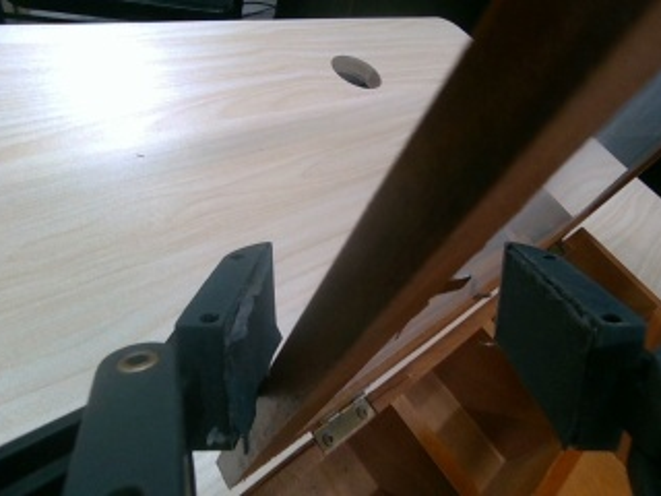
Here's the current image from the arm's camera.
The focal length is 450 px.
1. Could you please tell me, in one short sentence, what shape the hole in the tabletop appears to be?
The hole in the tabletop looks oval from this angle.
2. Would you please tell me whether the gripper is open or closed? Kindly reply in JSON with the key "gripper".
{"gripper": "open"}
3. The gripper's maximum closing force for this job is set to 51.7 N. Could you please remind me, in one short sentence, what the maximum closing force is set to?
The maximum closing force is set to 51.7 N.
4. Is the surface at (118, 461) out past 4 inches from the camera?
Nope.
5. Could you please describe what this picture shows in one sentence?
A robot gripper's two dark fingers are positioned around the raised lid of an open, hinged wooden box with compartments, on a light wood-grain table.
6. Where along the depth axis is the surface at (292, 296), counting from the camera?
9.4 inches.
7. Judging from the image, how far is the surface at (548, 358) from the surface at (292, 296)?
6.7 inches.
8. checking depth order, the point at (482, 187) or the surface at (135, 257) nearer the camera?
The point at (482, 187).
